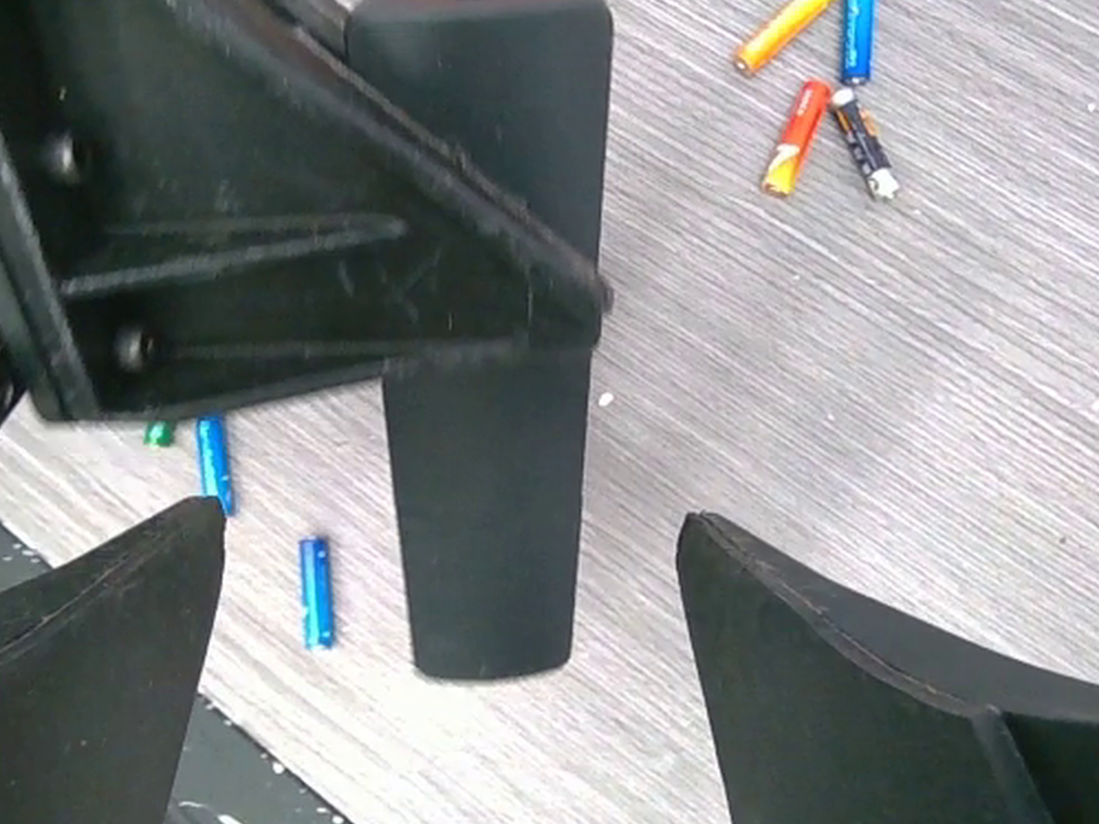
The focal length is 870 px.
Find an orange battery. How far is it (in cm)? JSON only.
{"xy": [780, 177], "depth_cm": 31.4}
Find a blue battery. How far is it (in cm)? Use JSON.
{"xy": [860, 12], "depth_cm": 31.4}
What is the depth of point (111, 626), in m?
0.104
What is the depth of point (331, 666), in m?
0.338
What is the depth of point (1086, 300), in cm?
30.4
